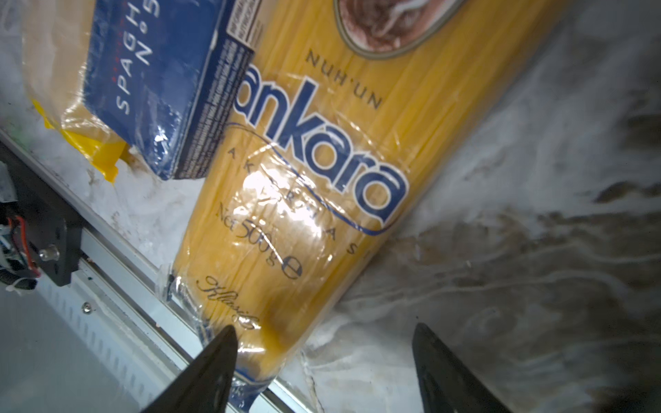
Is it a move to the right to line the TCP up with the long yellow spaghetti bag at x=373, y=81? -> Yes.
For the long yellow spaghetti bag at x=373, y=81, give the up-or-down offset from the gripper's boresight in the wrist image. (Unit: inches) -> up: 3.5
please estimate depth for the long yellow spaghetti bag at x=373, y=81
(Unit: inches) -> 2.8
